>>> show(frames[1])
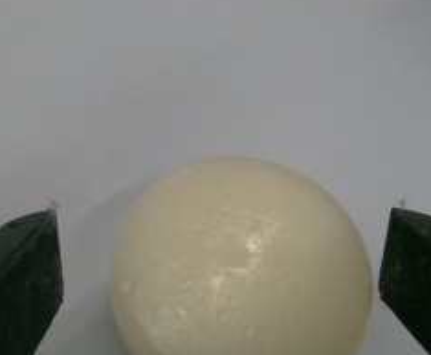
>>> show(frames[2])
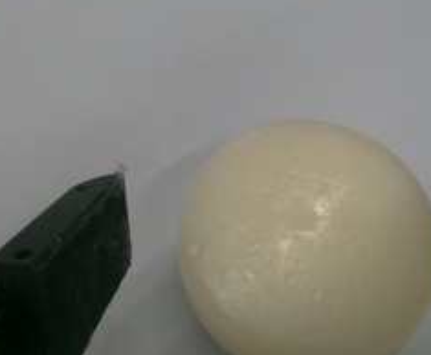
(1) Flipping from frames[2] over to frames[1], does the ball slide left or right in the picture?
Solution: left
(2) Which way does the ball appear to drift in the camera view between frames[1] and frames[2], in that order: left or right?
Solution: right
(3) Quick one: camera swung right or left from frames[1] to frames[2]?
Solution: left
